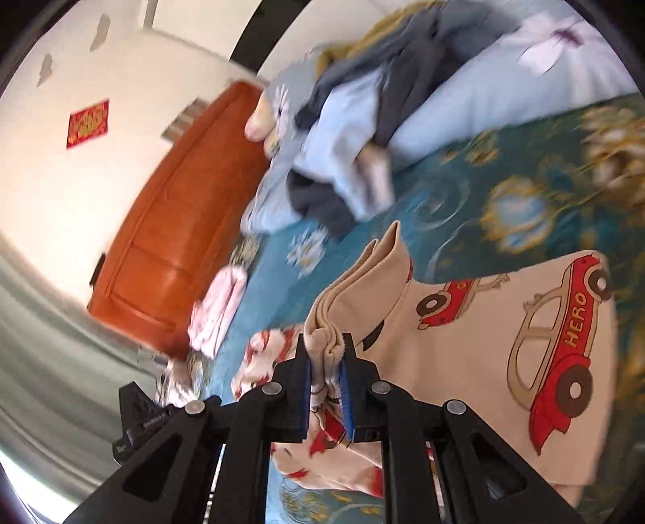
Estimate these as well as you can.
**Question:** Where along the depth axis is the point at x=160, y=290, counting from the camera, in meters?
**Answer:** approx. 1.008 meters

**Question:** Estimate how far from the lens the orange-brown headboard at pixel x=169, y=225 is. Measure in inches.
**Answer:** approx. 41.1 inches

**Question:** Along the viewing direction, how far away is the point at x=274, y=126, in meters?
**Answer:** approx. 1.149 meters

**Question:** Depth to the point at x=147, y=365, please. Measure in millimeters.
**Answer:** approx. 1044 millimeters

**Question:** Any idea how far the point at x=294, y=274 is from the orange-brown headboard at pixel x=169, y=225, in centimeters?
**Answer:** approx. 93.0 centimeters

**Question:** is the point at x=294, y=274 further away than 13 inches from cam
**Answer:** yep

